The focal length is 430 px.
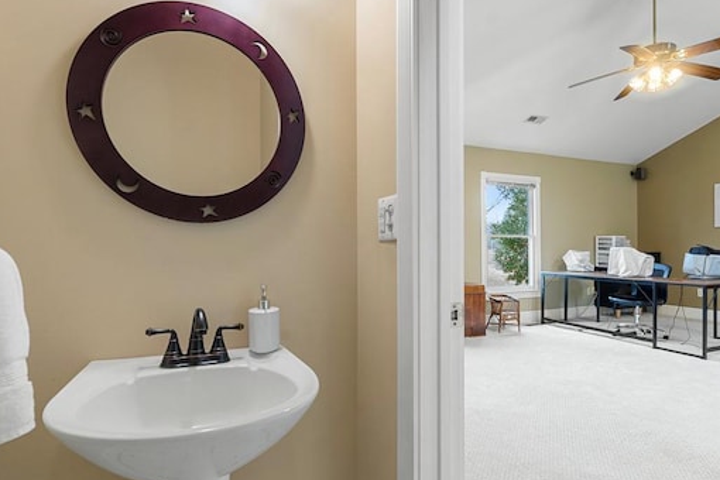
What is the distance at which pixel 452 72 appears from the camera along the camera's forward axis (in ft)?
3.66

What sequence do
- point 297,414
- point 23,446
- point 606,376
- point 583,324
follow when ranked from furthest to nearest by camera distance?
point 583,324 → point 606,376 → point 23,446 → point 297,414

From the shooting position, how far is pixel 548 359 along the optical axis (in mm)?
4161

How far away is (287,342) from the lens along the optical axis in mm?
1373

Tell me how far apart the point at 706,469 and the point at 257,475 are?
7.14 ft

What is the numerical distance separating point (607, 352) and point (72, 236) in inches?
188

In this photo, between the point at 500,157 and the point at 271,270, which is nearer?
the point at 271,270

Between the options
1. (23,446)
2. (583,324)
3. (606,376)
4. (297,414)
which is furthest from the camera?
(583,324)

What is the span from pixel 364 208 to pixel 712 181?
7251 millimetres

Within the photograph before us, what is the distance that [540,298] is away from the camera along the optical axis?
6373 millimetres

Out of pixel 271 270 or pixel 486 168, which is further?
pixel 486 168

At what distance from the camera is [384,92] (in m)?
1.28

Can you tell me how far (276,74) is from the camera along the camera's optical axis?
136 cm

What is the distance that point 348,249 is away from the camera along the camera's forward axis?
1456 millimetres

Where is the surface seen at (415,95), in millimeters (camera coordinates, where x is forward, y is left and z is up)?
(1097, -143, 367)

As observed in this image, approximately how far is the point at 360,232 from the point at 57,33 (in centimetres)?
100

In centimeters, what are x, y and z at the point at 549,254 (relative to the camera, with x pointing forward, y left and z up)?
(646, -289, -23)

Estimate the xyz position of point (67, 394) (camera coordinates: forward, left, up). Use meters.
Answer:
(0.93, 0.62, -0.33)

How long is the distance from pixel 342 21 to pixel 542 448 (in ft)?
7.57

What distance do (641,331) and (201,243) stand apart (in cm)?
555

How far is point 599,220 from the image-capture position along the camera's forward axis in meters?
6.95

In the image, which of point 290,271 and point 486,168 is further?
point 486,168

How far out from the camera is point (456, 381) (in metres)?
1.09
